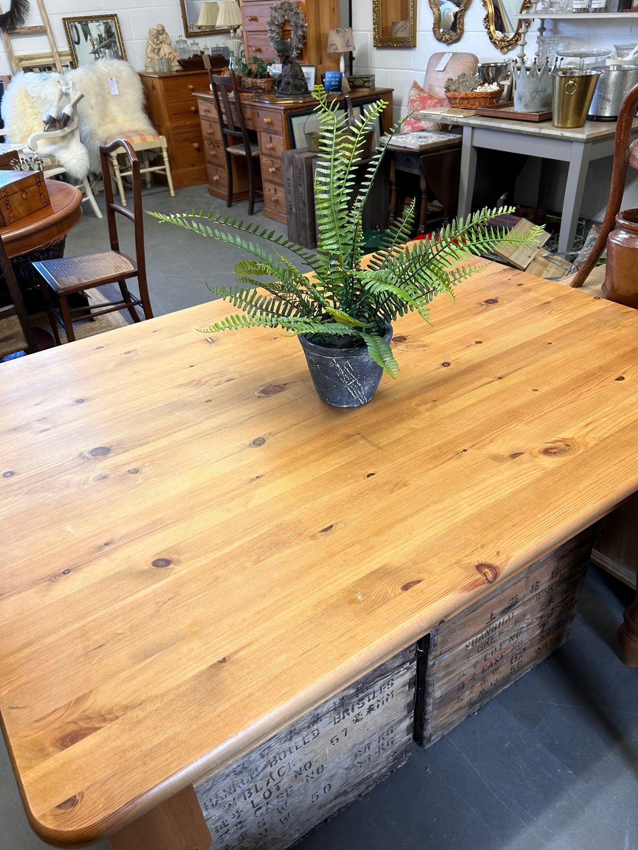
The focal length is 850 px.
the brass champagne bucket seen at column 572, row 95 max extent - 0.22 m
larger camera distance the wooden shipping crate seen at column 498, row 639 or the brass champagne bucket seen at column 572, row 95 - the brass champagne bucket
